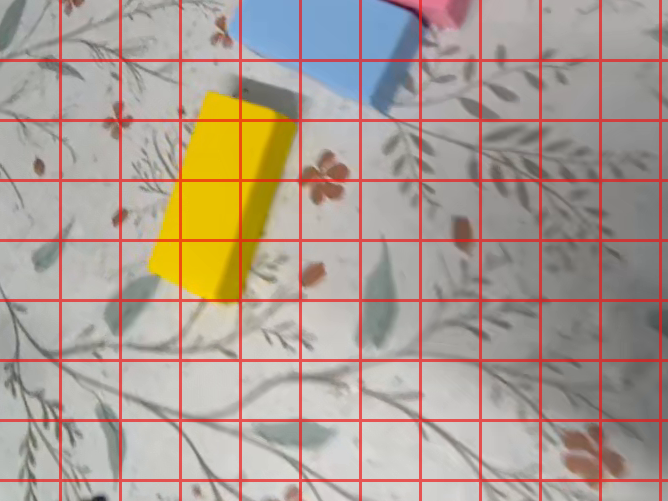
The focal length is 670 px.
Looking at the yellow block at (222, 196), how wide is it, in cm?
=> About 3.3 cm.
